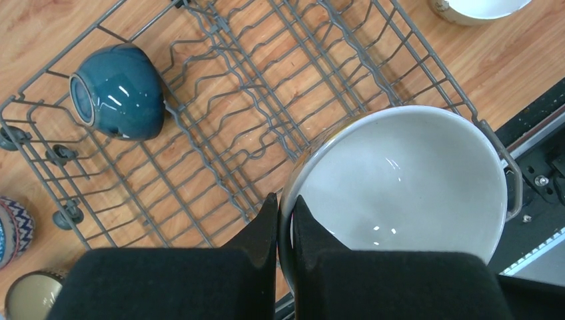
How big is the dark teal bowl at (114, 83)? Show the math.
True size ≈ 10.6 cm
Edges: (108, 47), (125, 139)
Apparent size = √((125 - 108)² + (139 - 47)²) = 94 px
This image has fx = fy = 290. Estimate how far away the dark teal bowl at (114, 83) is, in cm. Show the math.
Depth = focal length · true size / apparent size = 290 · 10.6 / 94 = 32.7 cm
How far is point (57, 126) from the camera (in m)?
0.43
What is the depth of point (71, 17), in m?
0.42
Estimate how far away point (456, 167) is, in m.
0.15
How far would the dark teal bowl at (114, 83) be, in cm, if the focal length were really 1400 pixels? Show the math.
Depth = focal length · true size / apparent size = 1400 · 10.6 / 94 = 157.9 cm
